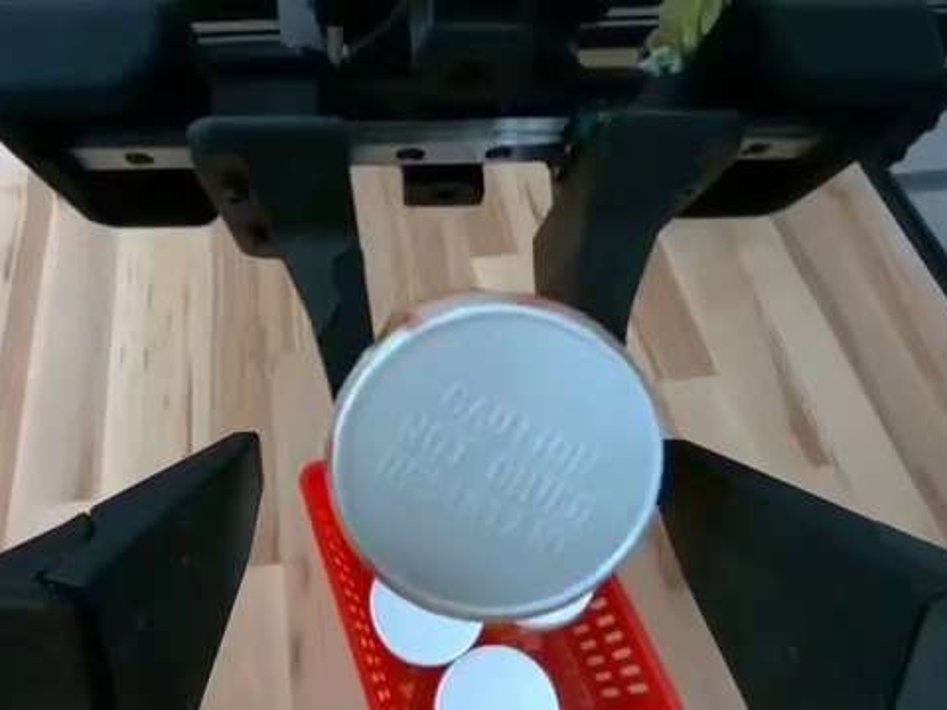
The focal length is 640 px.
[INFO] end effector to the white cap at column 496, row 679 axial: 8 centimetres
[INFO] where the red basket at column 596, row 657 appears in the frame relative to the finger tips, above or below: Below
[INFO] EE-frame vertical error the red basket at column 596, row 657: Down 16 centimetres
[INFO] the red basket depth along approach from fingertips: 12 centimetres
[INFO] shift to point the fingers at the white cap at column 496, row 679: Right 2 centimetres; down 14 centimetres
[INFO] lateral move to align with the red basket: Right 7 centimetres
